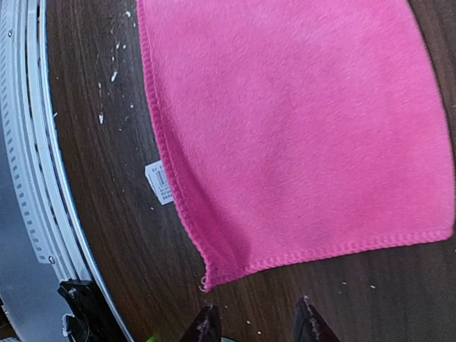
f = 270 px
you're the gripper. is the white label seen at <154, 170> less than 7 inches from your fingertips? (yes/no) Yes
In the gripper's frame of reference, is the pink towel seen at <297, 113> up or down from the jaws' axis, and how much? 2.5 inches up
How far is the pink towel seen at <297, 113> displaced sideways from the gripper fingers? 0.8 inches to the right
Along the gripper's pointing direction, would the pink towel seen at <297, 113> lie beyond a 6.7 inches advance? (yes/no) No
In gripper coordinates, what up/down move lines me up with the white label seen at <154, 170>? 1.0 inches up
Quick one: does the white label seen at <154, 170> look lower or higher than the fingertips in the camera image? Higher
